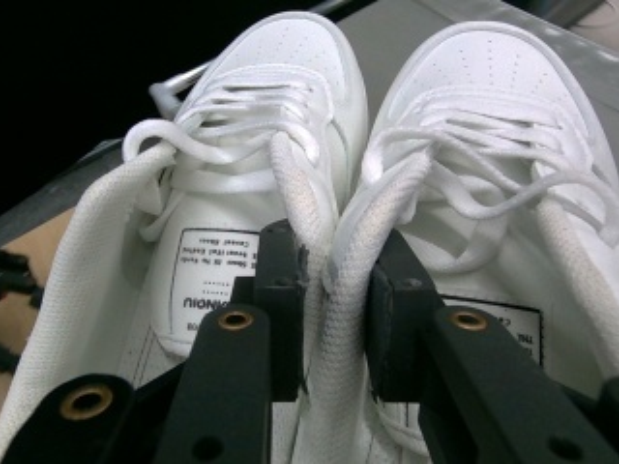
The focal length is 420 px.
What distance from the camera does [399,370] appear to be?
8.1 centimetres

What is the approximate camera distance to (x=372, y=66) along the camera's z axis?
1.144 feet

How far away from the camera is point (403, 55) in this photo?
0.35 m

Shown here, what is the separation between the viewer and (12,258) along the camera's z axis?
350mm
